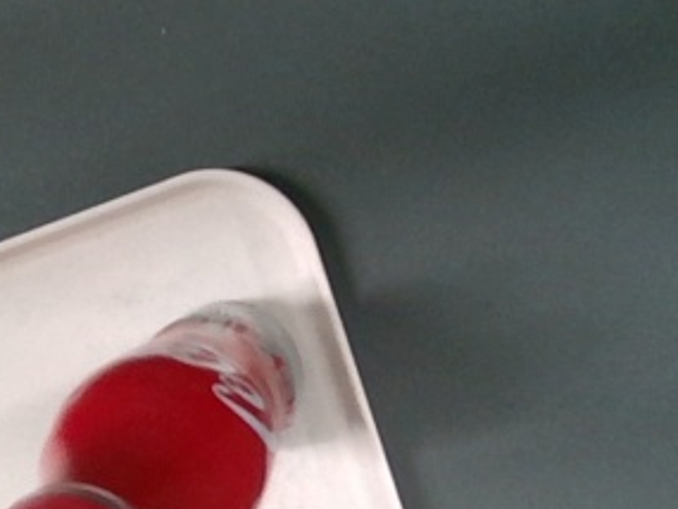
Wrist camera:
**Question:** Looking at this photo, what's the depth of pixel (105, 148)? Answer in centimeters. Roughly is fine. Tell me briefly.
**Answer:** The range from the camera to pixel (105, 148) is 30 centimeters.

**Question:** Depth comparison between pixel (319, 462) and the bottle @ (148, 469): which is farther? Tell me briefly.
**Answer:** Measured from the camera, the farther of pixel (319, 462) and the bottle @ (148, 469) is pixel (319, 462).

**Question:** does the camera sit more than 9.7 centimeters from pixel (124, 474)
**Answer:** Yes.

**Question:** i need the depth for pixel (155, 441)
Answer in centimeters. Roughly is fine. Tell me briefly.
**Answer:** Pixel (155, 441) has a depth from the camera of 18 centimeters.

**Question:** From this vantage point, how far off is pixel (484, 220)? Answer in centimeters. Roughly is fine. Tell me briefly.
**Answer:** The camera sees pixel (484, 220) at a depth of 30 centimeters.

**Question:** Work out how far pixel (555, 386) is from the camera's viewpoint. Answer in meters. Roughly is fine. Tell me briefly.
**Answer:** The camera sees pixel (555, 386) at a depth of 0.31 meters.

